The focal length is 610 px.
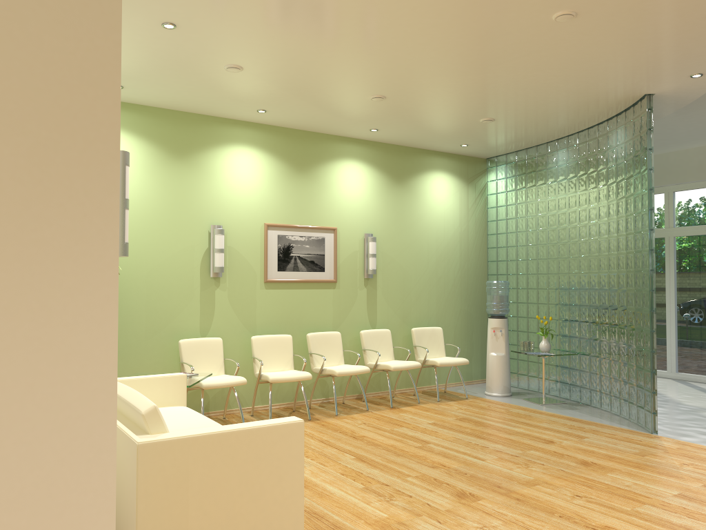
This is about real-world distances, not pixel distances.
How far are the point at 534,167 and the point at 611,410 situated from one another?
336cm

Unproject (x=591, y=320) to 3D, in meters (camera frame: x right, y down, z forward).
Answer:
(2.86, 0.66, 7.32)

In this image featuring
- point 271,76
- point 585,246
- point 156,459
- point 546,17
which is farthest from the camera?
point 585,246

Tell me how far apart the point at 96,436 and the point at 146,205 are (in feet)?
14.8

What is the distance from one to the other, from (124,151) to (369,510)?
2.67 metres

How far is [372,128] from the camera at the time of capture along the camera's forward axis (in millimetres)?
7435

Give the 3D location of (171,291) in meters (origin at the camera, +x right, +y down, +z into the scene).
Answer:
(-1.95, 0.29, 6.57)

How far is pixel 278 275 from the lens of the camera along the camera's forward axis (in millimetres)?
7270

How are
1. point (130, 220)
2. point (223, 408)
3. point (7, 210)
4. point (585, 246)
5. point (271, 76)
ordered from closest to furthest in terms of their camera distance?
1. point (7, 210)
2. point (271, 76)
3. point (130, 220)
4. point (223, 408)
5. point (585, 246)

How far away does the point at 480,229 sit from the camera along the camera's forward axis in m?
9.11

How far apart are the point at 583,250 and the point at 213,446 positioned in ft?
19.1

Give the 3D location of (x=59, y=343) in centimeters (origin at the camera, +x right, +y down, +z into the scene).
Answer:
(-108, 29, 224)

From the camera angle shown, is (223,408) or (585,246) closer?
(223,408)

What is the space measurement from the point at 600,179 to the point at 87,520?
21.5ft

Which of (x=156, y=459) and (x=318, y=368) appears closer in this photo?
(x=156, y=459)

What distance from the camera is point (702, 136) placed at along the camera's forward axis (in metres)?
8.47

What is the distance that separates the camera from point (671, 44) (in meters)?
4.82

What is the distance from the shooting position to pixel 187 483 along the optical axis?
2912 mm

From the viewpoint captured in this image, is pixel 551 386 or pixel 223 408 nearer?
pixel 223 408

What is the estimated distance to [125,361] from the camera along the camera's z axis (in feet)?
20.6

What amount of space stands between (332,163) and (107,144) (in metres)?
5.48

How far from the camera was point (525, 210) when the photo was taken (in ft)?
27.9

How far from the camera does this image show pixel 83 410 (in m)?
2.28
